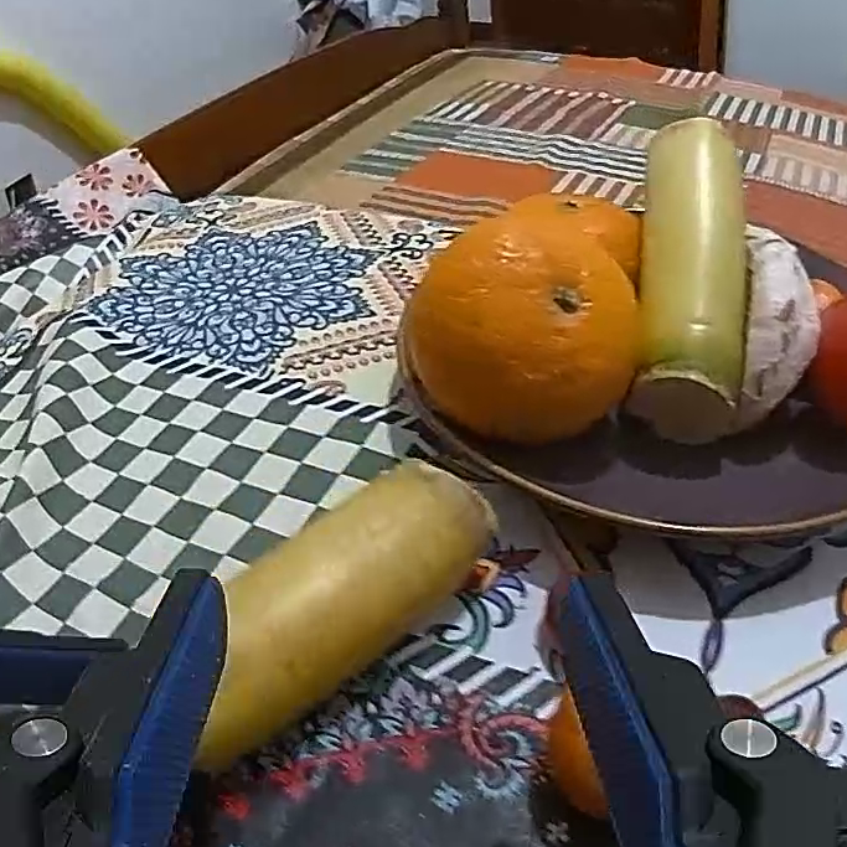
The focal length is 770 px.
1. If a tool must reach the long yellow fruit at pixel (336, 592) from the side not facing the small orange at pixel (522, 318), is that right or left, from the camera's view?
left
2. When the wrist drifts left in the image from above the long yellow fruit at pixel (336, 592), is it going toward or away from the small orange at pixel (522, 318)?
away from
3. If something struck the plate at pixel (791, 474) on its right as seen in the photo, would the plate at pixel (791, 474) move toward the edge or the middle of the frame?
the middle
